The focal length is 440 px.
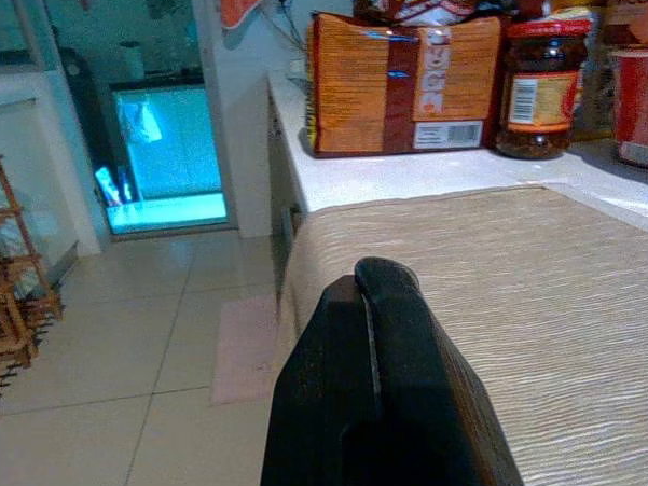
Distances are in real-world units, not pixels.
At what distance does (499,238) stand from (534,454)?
138 millimetres

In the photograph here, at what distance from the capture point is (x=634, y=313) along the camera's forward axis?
167 millimetres

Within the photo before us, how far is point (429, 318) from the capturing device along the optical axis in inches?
2.83

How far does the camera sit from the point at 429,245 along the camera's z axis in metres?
0.232

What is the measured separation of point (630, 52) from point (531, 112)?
76 millimetres

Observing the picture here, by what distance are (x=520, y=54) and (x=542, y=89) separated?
1.36 inches

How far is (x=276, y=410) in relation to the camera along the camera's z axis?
0.065 meters

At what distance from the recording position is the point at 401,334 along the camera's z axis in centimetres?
6.7

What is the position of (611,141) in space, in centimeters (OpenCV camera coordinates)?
(27.9, -9.8, 41.8)

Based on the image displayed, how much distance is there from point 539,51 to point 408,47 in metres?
0.105

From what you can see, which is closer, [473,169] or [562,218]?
[562,218]

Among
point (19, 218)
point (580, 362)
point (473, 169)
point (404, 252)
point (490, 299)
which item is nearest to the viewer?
point (580, 362)

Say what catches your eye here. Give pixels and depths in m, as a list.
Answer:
- desk (584, 296): 0.179 m

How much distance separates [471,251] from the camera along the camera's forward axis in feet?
0.729

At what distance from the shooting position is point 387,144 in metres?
0.409

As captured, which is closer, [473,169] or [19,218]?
[473,169]

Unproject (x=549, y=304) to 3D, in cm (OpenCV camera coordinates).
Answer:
(9.1, 2.5, 17.6)

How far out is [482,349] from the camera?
0.507ft
